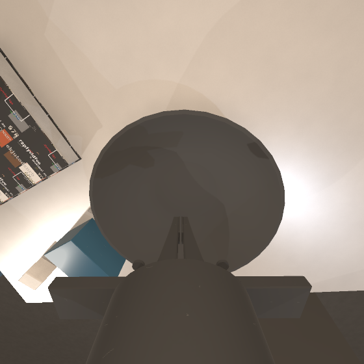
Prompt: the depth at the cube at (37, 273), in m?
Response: ~0.249 metres

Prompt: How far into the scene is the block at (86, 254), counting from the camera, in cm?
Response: ~19.6 centimetres

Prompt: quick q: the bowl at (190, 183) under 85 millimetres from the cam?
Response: No

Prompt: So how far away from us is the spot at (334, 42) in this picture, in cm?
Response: ~13.7 centimetres

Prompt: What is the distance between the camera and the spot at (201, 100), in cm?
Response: ~16.2 centimetres

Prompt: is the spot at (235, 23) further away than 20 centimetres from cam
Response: No

